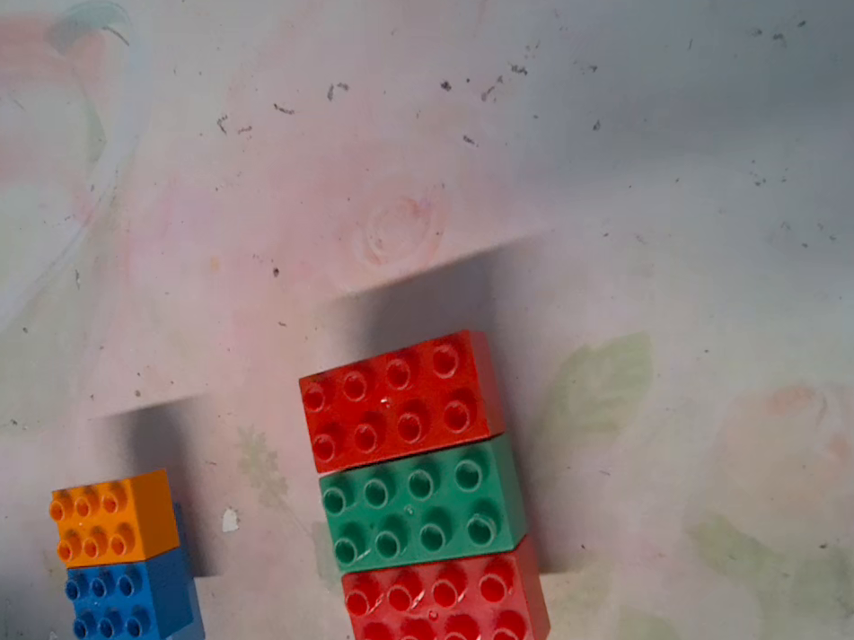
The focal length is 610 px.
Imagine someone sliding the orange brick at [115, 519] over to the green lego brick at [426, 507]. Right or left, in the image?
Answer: Right
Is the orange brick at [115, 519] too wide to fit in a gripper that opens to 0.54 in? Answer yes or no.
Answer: Yes
